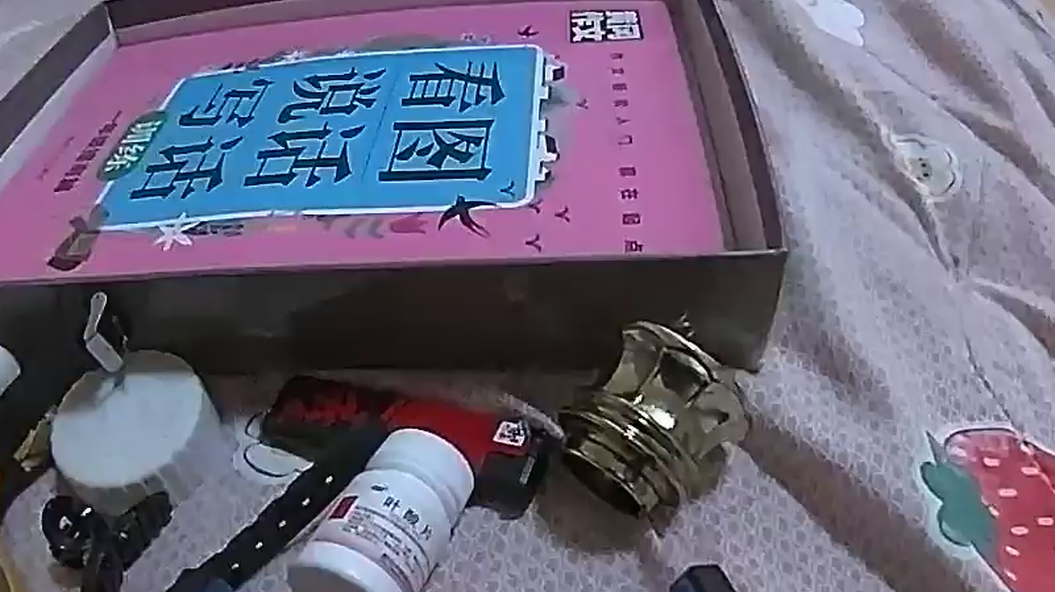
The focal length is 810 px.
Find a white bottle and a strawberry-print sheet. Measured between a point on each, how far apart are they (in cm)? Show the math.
White bottle: pixel (381, 541), depth ≈ 17.1 cm
Strawberry-print sheet: pixel (1054, 482), depth ≈ 17.5 cm
Gap in the image plane ≈ 17.9 cm
Depth gap = 17.5 - 17.1 = 0.4 cm
Straight-line distance = √(gap in the image plane² + depth gap²) = √(17.9² + 0.4²) = 17.9 cm
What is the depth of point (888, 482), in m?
0.17
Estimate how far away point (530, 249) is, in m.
0.24
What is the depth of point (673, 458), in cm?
17.8
